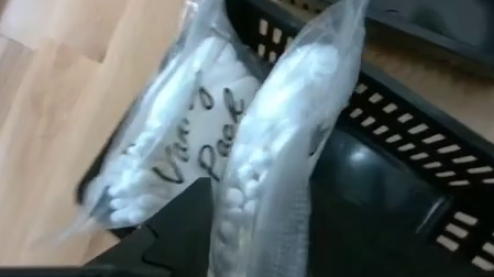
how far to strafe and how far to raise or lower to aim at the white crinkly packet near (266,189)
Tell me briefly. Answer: Jog 0.1 cm right and 0.9 cm up.
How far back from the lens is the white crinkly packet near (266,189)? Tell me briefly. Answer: It's 9.3 cm away.
